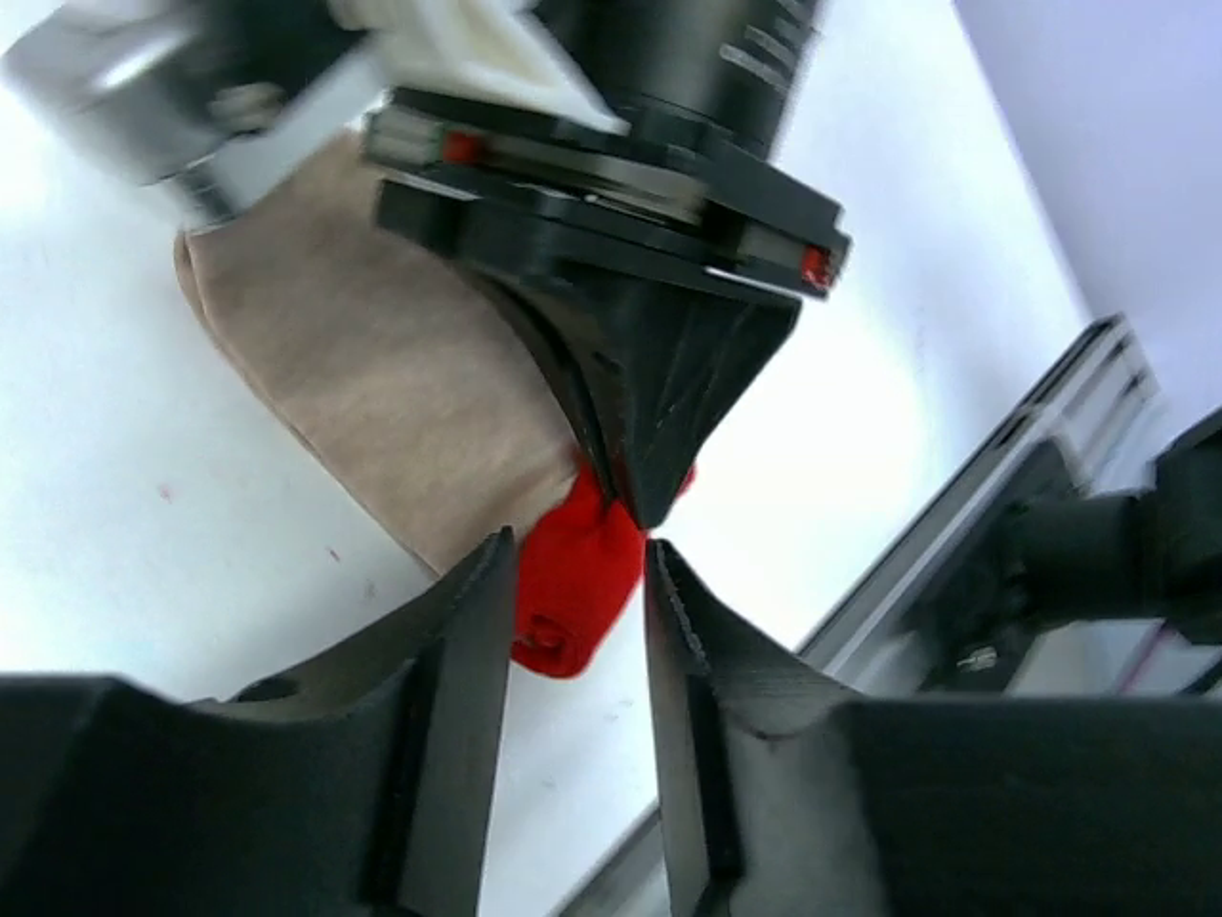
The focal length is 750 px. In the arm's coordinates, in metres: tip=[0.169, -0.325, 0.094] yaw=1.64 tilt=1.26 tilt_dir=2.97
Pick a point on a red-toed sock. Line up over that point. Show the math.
Red-toed sock: at (583, 554)
Going straight down, the gripper lands at: (415, 592)
Gap right in the image ≈ 0.037 m
Gap up in the image ≈ 0.010 m
Image right, in the arm's axes = (cos(yaw), sin(yaw)) = (cos(1.64), sin(1.64)) = (-0.069, 0.998)
Image up, in the arm's axes = (-sin(yaw), cos(yaw)) = (-0.998, -0.069)
Move = gap right × image right + gap up × image up = 0.037 × (-0.069, 0.998) + 0.010 × (-0.998, -0.069) = (-0.013, 0.036) m
New position = tip + move = (0.169, -0.325) + (-0.013, 0.036) = (0.156, -0.289) m
Length of the move = √((-0.013)² + 0.036²) = 0.038 m
Lined up to begin with (within 0.02 m)? 0.038 ≥ 0.02, so no
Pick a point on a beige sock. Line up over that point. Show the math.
Beige sock: at (388, 363)
Going straight down, the gripper lands at: (415, 592)
Gap right in the image ≈ -0.017 m
Gap up in the image ≈ 0.064 m
Image right, in the arm's axes = (cos(yaw), sin(yaw)) = (cos(1.64), sin(1.64)) = (-0.069, 0.998)
Image up, in the arm's axes = (-sin(yaw), cos(yaw)) = (-0.998, -0.069)
Move = gap right × image right + gap up × image up = -0.017 × (-0.069, 0.998) + 0.064 × (-0.998, -0.069) = (-0.063, -0.021) m
New position = tip + move = (0.169, -0.325) + (-0.063, -0.021) = (0.106, -0.346) m
Length of the move = √((-0.063)² + (-0.021)²) = 0.066 m
Lined up to begin with (within 0.02 m)? 0.066 ≥ 0.02, so no
